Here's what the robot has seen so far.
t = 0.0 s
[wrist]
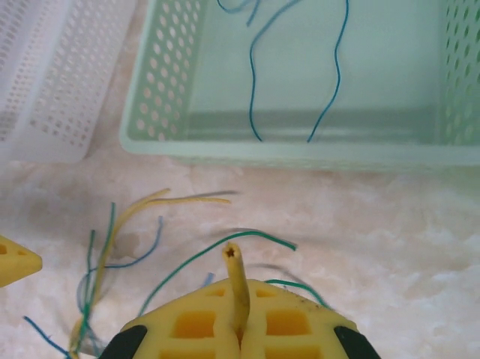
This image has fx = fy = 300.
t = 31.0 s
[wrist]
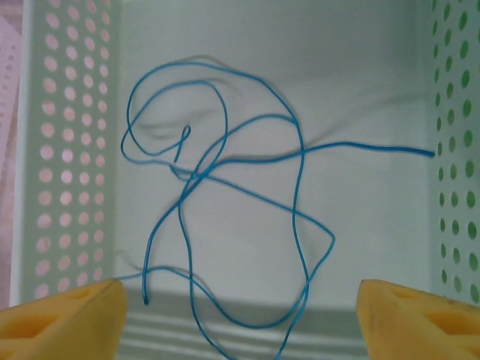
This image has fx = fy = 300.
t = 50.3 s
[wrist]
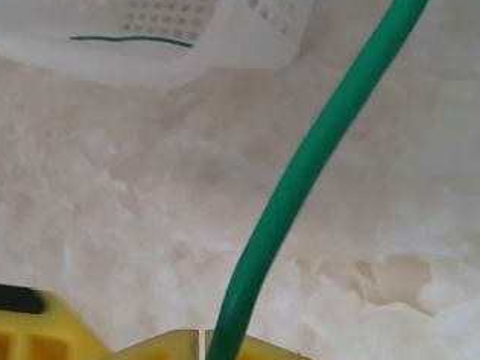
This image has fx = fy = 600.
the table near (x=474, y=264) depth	11 inches
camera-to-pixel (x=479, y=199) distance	11 inches
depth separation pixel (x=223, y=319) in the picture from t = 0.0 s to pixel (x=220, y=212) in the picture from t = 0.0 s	8 inches
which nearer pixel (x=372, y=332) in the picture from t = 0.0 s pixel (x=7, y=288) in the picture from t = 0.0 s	pixel (x=372, y=332) in the picture from t = 0.0 s
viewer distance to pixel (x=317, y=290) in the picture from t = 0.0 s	9 inches
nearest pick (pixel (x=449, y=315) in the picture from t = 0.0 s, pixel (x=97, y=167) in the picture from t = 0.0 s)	pixel (x=449, y=315) in the picture from t = 0.0 s
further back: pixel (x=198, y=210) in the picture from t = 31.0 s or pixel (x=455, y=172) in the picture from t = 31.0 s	pixel (x=198, y=210) in the picture from t = 31.0 s
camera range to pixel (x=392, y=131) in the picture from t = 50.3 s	12 inches
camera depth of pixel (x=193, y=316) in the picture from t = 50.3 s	15 inches
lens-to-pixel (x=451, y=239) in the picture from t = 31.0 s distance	6 inches
